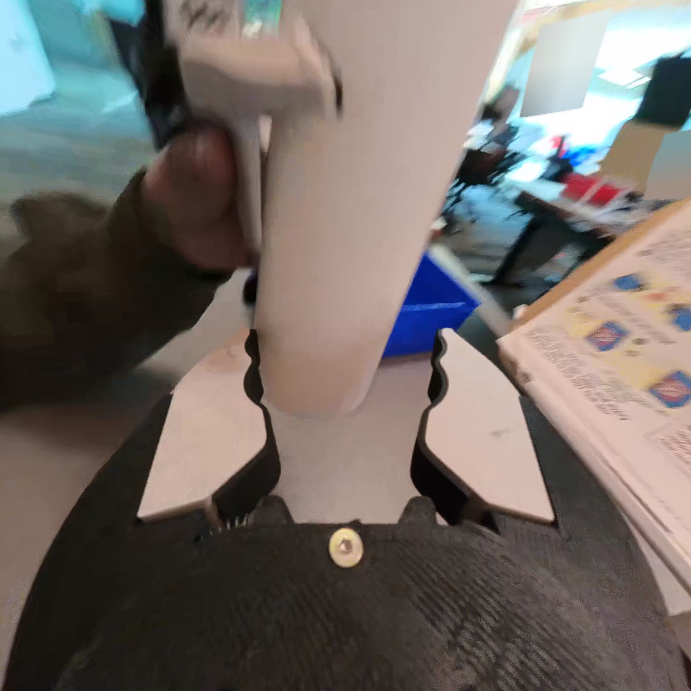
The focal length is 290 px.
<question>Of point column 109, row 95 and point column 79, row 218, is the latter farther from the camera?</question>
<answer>no</answer>
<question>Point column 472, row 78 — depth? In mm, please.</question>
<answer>74mm</answer>
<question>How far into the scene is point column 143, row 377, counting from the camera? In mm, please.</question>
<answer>332mm</answer>
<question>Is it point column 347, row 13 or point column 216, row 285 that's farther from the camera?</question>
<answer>point column 216, row 285</answer>
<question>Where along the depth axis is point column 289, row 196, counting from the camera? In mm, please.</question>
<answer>91mm</answer>
